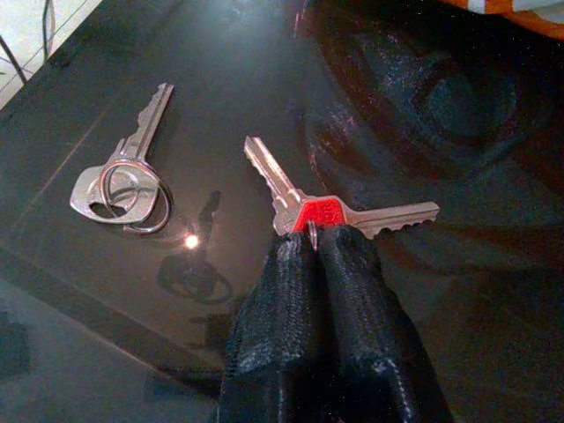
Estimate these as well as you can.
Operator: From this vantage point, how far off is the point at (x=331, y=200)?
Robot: around 0.109 m
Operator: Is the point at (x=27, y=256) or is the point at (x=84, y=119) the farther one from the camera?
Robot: the point at (x=84, y=119)
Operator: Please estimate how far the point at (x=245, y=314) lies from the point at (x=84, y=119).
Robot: around 0.139 m
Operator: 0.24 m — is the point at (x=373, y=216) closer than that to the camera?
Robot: yes
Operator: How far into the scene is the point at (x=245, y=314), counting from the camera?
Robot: around 0.069 m
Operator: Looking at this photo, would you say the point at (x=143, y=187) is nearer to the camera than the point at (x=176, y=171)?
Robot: yes
